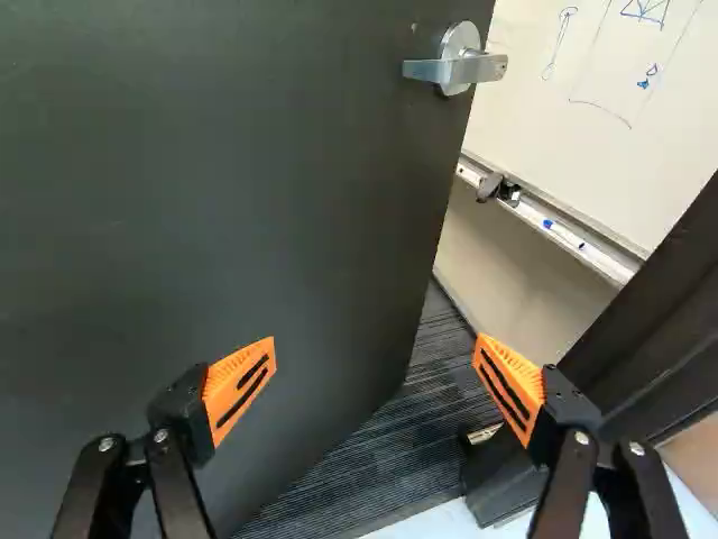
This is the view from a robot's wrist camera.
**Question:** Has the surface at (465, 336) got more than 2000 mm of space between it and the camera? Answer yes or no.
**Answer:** no

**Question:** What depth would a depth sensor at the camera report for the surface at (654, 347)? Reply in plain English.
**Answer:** Roughly 288 mm.

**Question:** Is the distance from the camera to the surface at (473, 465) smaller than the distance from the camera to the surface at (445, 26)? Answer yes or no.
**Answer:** no

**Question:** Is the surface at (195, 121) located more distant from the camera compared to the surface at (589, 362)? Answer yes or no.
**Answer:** no

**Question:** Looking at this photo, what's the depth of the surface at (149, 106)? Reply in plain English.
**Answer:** Somewhere near 204 mm.

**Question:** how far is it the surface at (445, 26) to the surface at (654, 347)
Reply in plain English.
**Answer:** Best guess: 453 mm.

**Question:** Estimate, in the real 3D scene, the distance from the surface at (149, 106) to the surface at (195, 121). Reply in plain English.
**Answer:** About 32 mm.

